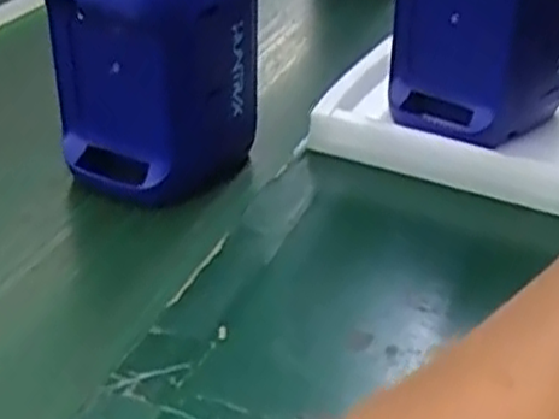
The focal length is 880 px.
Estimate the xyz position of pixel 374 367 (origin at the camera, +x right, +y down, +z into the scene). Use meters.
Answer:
(0.071, 0.119, 0.669)

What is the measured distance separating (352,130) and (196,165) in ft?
0.628

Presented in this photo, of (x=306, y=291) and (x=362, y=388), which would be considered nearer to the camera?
(x=362, y=388)

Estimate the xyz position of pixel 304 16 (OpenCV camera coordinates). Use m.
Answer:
(0.042, -0.330, 1.493)

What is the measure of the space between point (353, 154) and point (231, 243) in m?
0.227

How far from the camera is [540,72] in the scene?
89.4cm

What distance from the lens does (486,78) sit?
88.3cm

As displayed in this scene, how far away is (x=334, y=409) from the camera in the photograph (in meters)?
0.622

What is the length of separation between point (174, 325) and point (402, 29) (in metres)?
0.419

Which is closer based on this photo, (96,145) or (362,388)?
(362,388)

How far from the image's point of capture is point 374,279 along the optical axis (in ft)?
2.565

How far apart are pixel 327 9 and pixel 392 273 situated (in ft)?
3.056

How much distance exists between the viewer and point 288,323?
0.705m

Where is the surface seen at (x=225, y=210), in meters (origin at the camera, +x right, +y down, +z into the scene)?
(-0.050, 0.001, 0.811)

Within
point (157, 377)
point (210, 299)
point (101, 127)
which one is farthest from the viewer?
point (101, 127)

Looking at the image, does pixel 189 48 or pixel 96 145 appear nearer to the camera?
pixel 189 48

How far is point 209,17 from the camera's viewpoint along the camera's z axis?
792mm

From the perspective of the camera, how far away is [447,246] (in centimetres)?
87.3

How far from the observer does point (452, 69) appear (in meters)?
0.912

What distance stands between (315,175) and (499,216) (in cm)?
19.1

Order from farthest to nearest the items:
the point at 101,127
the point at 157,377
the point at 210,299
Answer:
the point at 101,127
the point at 210,299
the point at 157,377

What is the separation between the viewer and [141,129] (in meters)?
0.841

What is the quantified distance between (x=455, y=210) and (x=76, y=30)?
40.7 cm
